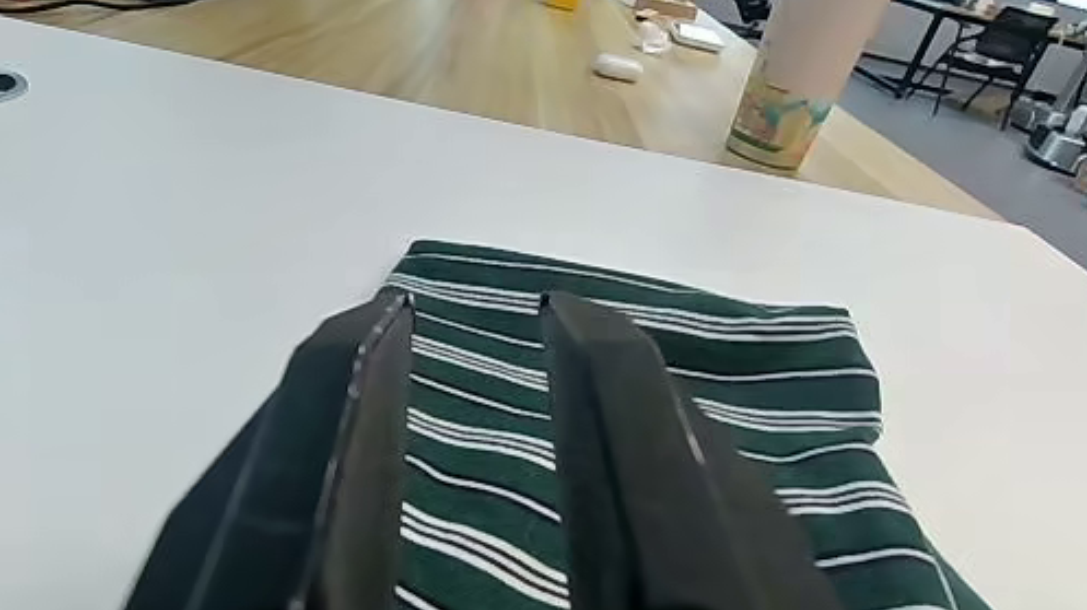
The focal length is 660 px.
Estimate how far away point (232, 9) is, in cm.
61.9
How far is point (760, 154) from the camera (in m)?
0.528
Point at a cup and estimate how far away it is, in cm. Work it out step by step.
Pixel: (816, 42)
Opposite edges: (768, 20), (863, 52)
Size in pixels = √((863 − 768)² + (52 − 20)²) = 100 px
Real size ≈ 6.9 cm
Distance = focal length × real size ÷ size in pixels = 660 × 6.9 ÷ 100 = 45.5 cm
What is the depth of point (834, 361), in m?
0.261
